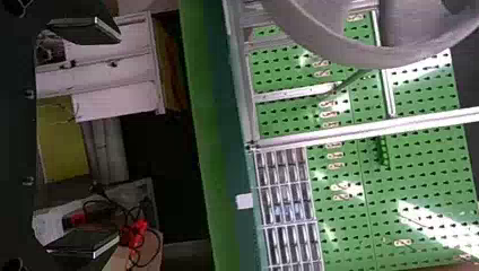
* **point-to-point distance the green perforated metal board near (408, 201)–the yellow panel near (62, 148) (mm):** 1564
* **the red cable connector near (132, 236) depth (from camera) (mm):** 728
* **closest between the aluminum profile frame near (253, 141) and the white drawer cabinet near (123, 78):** aluminum profile frame
